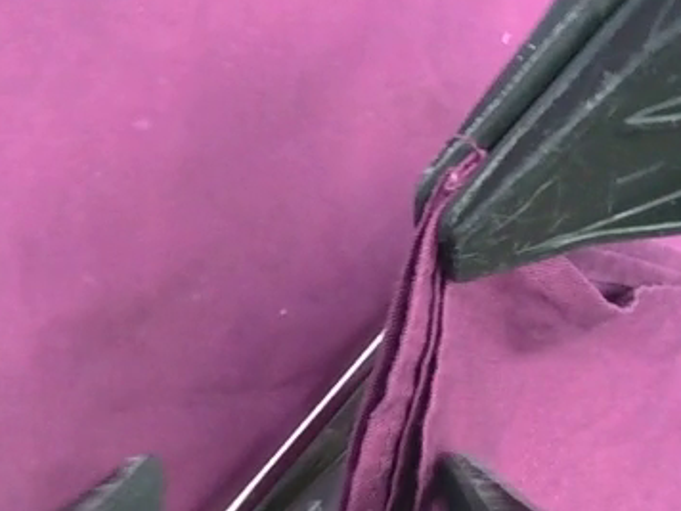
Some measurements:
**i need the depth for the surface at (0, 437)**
7.1 inches

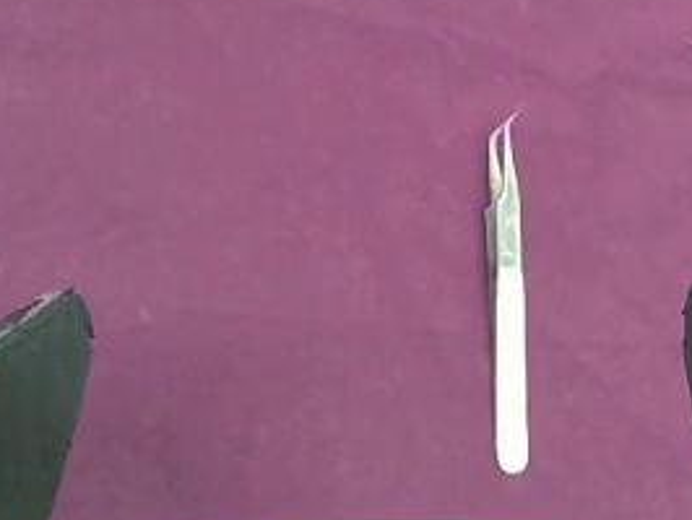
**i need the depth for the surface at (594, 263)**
13.0 inches

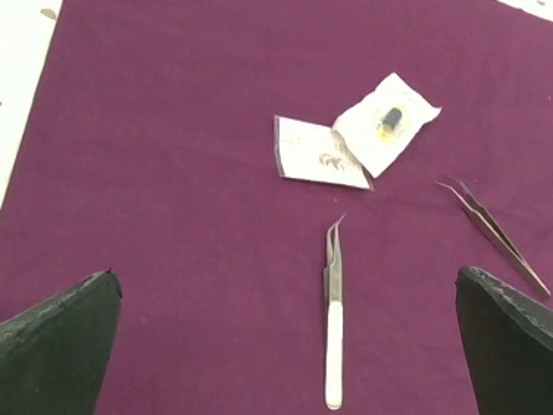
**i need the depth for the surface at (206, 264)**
12.8 inches

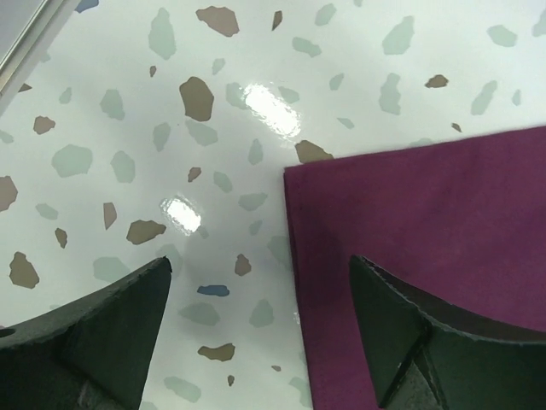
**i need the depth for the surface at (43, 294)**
6.7 inches

